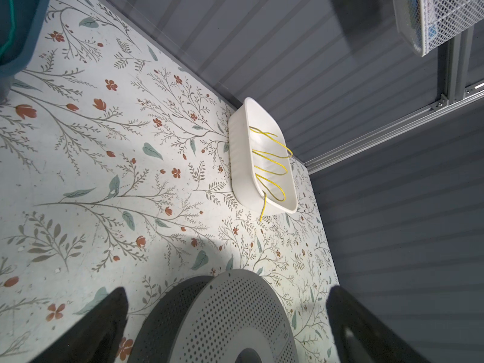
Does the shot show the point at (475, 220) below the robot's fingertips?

No.

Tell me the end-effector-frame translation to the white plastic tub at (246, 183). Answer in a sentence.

Measured from the fingertips in the gripper's own frame, the white plastic tub at (246, 183) lies 3.8 cm to the right, 7.8 cm down and 26.3 cm forward.

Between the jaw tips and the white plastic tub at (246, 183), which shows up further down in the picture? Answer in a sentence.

In the picture, the jaw tips appear further down.

